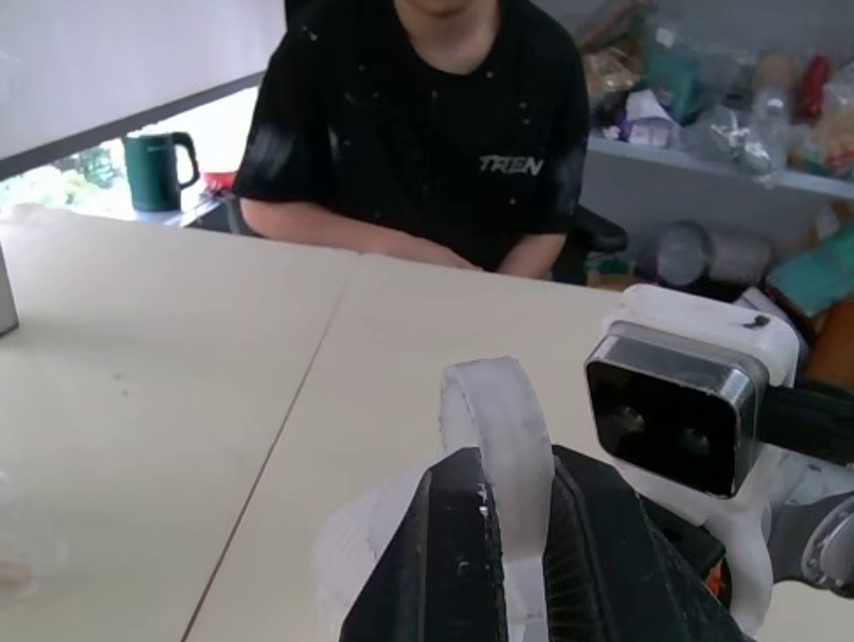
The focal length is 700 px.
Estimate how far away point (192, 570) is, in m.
0.364
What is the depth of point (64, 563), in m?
0.355
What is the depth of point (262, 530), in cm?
39.4
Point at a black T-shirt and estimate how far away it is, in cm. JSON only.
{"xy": [461, 160], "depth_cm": 88.9}
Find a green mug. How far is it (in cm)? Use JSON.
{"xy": [151, 152], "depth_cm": 141.5}
